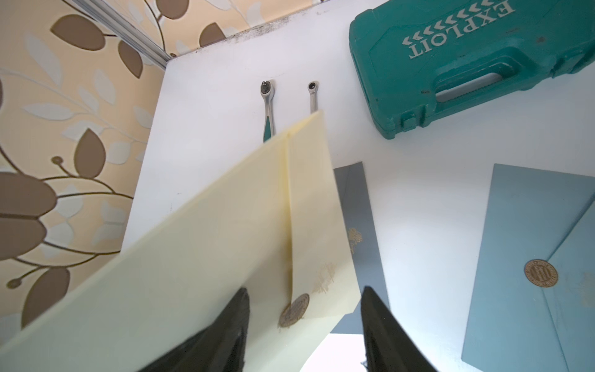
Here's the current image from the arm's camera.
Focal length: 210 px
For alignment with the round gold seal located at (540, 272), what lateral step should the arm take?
10.0 in to the right
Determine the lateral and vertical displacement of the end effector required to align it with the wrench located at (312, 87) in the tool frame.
0.7 in to the right / 2.4 in up
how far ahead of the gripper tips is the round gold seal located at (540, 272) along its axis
3.9 in
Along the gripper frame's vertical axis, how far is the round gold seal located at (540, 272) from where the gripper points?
3.7 in down
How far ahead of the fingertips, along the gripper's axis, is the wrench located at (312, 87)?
14.7 in
